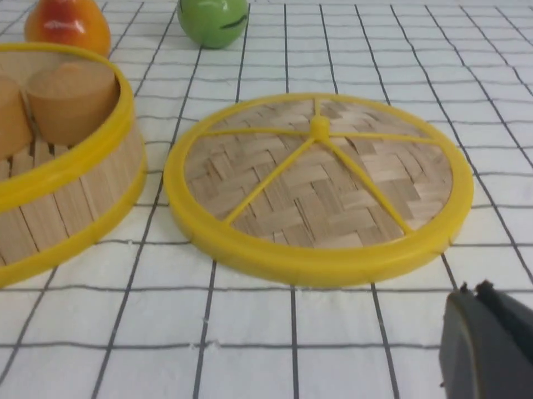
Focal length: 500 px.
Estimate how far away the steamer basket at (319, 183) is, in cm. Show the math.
True span ≈ 20.8 cm
Edges: (164, 175), (470, 205)
Apparent span = √((470 - 164)² + (205 - 175)²) = 307 px
Distance = focal length × true span / apparent span = 500 × 20.8 / 307 = 33.9 cm
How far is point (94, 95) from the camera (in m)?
0.35
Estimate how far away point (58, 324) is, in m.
0.28
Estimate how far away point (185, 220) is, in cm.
31.8
